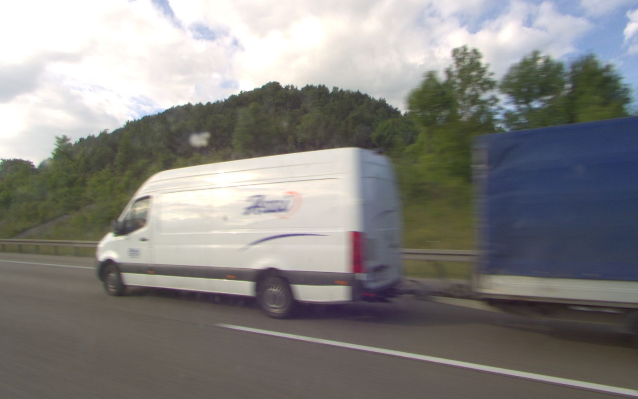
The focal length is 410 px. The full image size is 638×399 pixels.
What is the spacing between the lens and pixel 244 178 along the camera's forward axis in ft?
22.7

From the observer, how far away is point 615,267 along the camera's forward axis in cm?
436

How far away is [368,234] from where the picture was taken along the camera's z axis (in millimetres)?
5702

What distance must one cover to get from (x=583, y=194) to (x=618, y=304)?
1.16 m

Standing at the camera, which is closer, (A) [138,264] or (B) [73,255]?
(A) [138,264]

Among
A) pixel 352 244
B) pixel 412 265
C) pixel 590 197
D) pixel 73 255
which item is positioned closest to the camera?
pixel 590 197

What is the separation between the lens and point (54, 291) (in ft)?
28.9

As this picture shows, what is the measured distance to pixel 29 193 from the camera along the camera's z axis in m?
42.9

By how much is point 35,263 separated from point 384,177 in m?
15.4

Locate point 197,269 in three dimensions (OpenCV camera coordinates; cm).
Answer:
(-220, 122, 719)

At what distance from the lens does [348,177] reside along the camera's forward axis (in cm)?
599

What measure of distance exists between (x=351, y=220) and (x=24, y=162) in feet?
199

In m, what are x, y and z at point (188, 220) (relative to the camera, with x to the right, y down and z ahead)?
(-2.44, 0.38, 7.43)

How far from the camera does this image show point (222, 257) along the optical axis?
6950 millimetres

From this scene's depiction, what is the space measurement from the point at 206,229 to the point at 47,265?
1079 cm

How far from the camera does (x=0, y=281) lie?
1039 cm

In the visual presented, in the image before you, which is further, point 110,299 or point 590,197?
point 110,299

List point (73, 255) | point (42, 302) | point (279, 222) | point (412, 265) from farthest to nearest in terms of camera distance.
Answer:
1. point (73, 255)
2. point (42, 302)
3. point (279, 222)
4. point (412, 265)

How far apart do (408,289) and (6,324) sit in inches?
237

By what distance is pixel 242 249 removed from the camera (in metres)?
6.74

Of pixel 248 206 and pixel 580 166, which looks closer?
pixel 580 166

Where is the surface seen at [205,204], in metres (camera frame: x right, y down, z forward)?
(-2.05, 0.08, 7.26)

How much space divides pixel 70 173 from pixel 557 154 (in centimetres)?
5192
